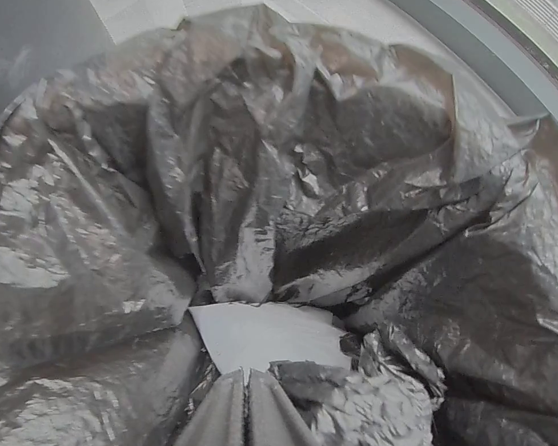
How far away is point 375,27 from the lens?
1.158ft

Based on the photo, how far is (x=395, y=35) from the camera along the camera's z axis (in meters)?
0.352

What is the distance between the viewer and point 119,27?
0.357m

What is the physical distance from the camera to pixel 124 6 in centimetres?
37.0

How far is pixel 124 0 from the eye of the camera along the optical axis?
374 millimetres

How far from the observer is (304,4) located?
36.4 centimetres

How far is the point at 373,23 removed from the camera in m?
0.356

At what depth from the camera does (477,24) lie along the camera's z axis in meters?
0.315
